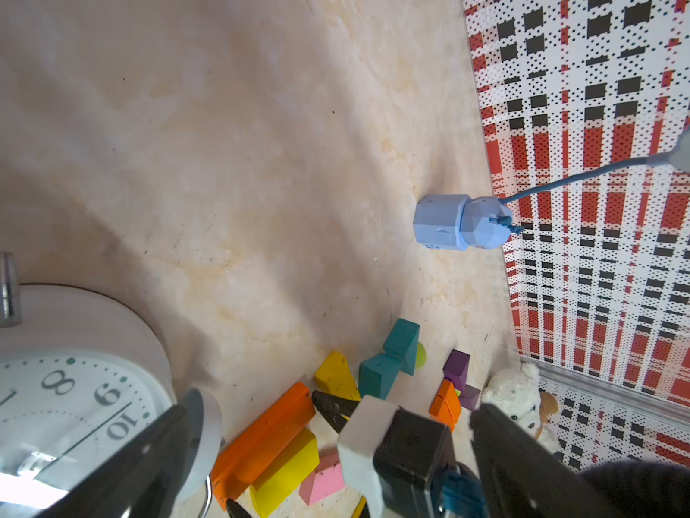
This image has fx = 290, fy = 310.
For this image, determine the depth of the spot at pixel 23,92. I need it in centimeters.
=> Looks like 11.7 centimeters.
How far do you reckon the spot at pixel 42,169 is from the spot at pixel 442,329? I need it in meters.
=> Straight line: 0.471 meters.
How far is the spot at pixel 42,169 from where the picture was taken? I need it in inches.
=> Roughly 4.9 inches from the viewpoint.
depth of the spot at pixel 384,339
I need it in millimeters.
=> Its depth is about 348 millimeters.
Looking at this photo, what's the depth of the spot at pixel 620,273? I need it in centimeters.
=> Somewhere near 60.9 centimeters.
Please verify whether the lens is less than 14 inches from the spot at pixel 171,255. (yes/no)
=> yes
